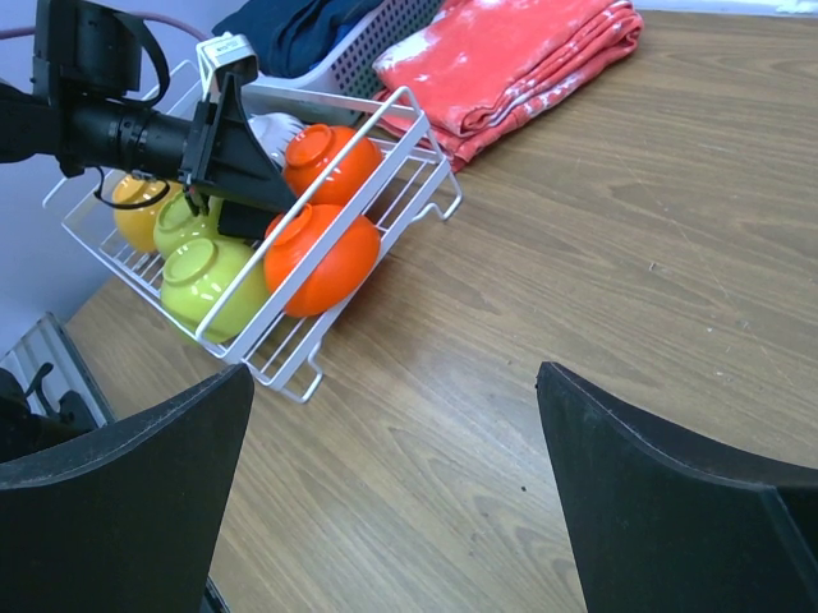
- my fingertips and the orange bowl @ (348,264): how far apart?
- 0.260 metres
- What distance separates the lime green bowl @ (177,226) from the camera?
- 0.512 metres
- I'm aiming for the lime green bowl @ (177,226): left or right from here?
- left
